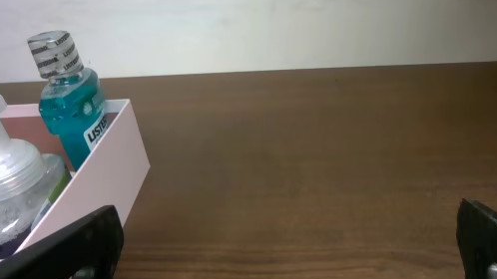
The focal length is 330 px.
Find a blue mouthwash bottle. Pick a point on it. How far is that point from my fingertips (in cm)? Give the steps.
Where the fingertips would meet: pixel (275, 223), depth ~ 9.5 cm
Blue mouthwash bottle: pixel (72, 97), depth ~ 26.9 cm
Forward = object depth - fingertip depth = 26.9 - 9.5 = 17.4 cm
Right of the fingertips ~ -17.0 cm
Down from the fingertips ~ -4.1 cm
Total distance = sqrt(forward**2 + right**2 + down**2) = sqrt(17.4**2 + (-17.0)**2 + (-4.1)**2) = 24.7 cm
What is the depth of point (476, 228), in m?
0.08
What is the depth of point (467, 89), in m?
0.53
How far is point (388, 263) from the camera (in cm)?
26.7
